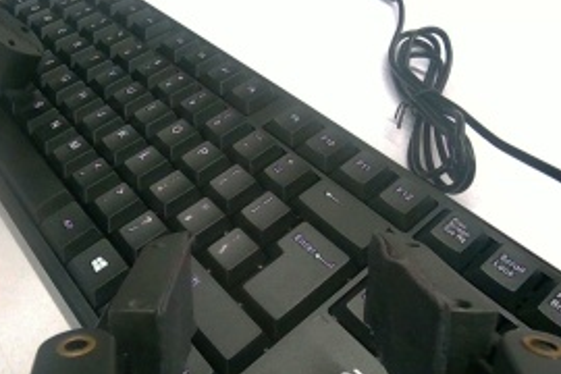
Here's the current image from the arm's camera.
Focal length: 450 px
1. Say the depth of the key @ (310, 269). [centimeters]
It's 14.7 cm away.
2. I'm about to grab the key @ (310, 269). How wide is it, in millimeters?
Somewhere near 20 mm.
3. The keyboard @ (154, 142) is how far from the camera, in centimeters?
Roughly 19.2 cm.
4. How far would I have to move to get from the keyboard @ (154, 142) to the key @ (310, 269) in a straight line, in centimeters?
9.0 cm
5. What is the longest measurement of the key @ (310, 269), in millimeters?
35 mm.
